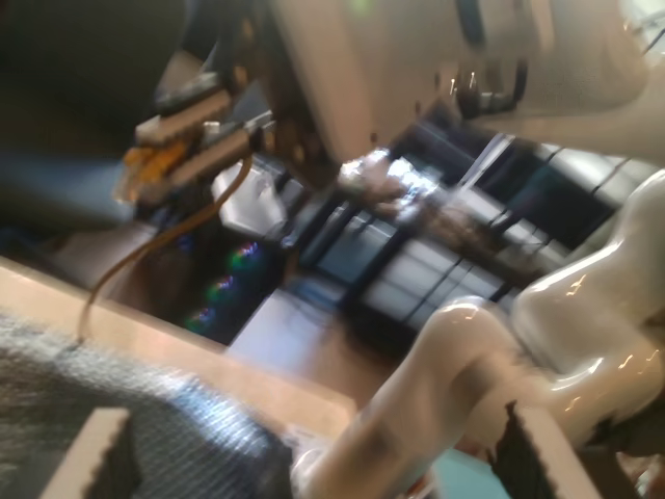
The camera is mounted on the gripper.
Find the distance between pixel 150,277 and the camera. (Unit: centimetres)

215.1

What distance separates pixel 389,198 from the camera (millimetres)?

2183

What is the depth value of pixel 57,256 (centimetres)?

205.7

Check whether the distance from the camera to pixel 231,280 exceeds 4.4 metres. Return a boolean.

False

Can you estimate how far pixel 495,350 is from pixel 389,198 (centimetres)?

159.3

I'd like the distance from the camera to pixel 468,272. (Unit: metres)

3.120

